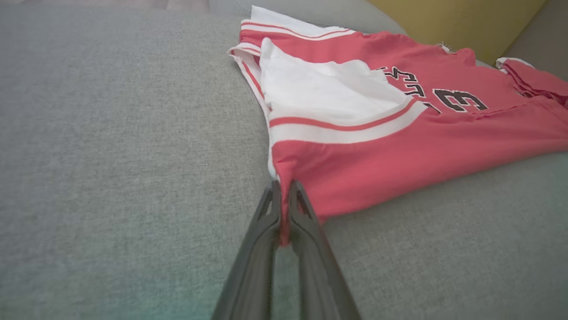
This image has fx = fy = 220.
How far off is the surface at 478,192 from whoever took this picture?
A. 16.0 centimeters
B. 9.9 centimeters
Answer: A
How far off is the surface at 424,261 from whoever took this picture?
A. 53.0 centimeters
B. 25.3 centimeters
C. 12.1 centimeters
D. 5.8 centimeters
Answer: C
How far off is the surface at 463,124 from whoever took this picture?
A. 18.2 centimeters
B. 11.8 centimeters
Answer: A
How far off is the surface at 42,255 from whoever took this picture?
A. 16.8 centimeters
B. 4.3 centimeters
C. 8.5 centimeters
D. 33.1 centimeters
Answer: C
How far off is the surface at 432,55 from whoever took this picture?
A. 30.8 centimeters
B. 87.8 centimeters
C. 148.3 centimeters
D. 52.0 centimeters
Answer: A
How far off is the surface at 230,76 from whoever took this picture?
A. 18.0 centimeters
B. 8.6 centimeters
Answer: A
